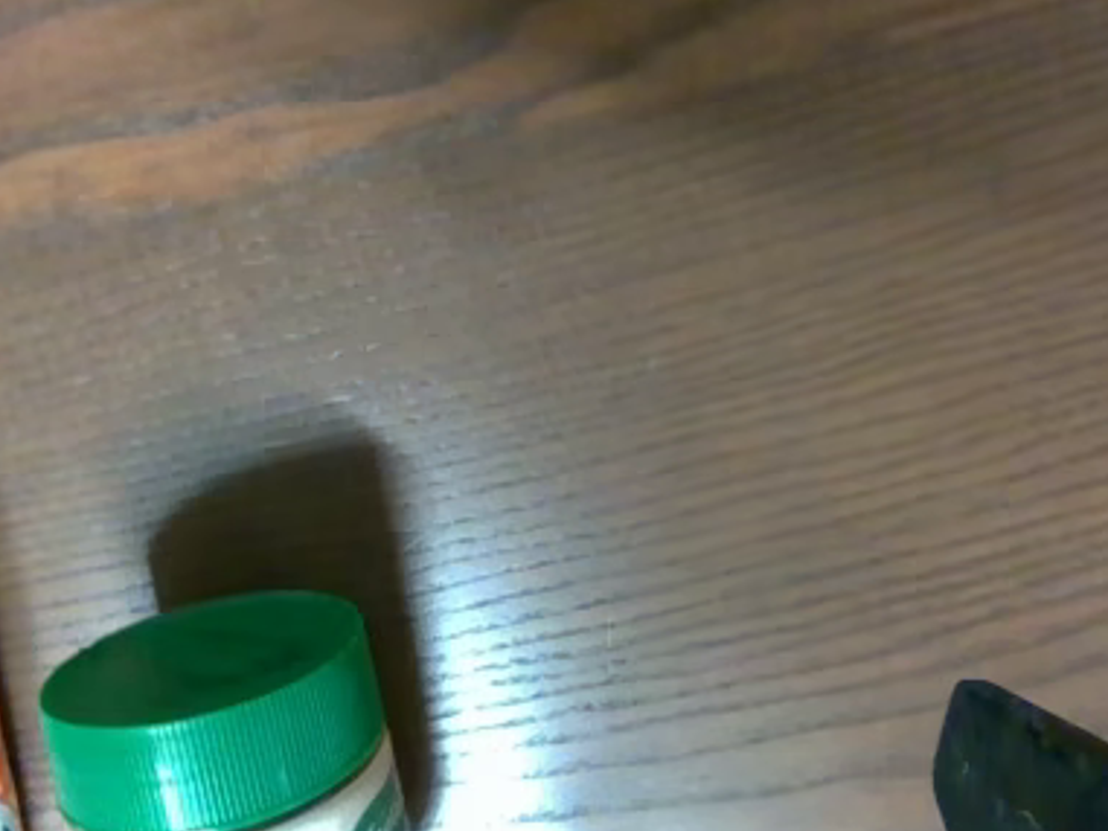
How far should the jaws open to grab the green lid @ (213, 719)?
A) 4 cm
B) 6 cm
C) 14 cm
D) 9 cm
B)

